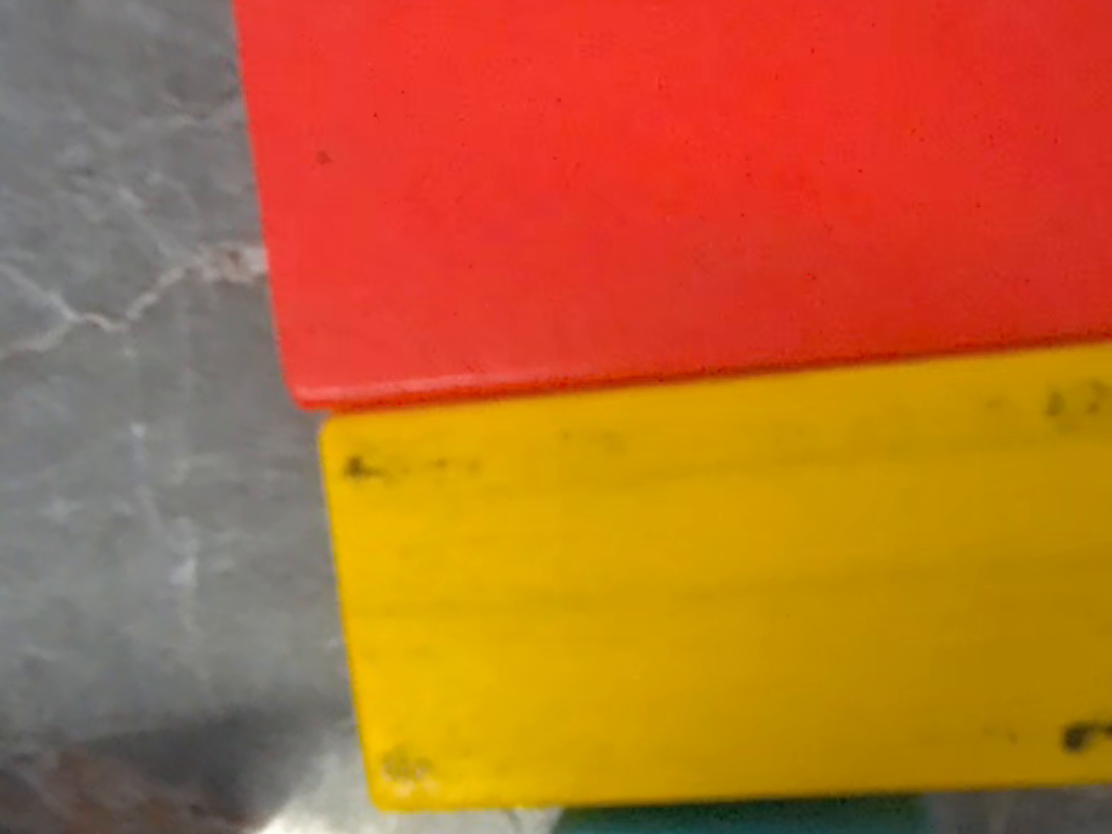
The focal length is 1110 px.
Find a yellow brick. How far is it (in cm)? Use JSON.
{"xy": [778, 583], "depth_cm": 7.6}
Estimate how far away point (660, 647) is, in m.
0.078
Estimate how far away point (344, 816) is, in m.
0.099
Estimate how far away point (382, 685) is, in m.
0.081
